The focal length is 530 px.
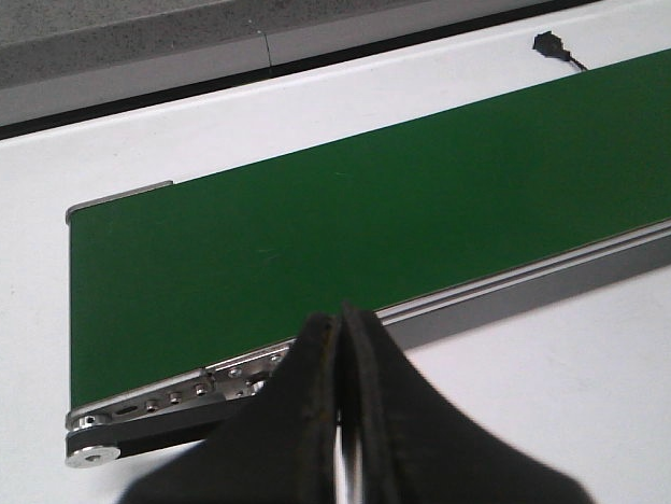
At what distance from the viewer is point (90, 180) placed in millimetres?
494

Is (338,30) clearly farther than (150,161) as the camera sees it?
Yes

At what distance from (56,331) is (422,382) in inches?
15.54

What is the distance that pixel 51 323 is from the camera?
411 millimetres

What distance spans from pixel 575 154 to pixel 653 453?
0.20m

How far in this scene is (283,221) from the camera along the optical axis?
0.37m

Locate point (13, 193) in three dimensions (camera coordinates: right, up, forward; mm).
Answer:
(-298, 55, 491)

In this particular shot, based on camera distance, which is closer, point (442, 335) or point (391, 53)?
point (442, 335)

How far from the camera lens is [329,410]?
3.25 inches

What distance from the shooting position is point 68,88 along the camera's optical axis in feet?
1.69

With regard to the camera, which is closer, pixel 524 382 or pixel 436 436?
pixel 436 436

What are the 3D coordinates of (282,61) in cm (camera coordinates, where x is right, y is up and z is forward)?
(-5.7, 20.3, 55.7)

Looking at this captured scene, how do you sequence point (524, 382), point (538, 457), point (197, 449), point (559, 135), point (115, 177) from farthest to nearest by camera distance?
point (115, 177)
point (559, 135)
point (524, 382)
point (538, 457)
point (197, 449)

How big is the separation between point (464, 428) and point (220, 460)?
0.03 meters

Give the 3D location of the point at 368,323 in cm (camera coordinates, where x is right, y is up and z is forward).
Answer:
(0.7, -1.4, 10.7)

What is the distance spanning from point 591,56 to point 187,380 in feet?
1.66

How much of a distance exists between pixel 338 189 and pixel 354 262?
6.4cm

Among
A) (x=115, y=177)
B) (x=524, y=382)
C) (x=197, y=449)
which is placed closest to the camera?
(x=197, y=449)

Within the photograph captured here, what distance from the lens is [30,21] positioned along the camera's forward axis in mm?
450

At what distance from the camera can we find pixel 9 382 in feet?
1.27

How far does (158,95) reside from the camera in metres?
0.55

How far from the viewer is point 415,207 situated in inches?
14.34

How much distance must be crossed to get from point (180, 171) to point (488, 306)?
30.1 cm
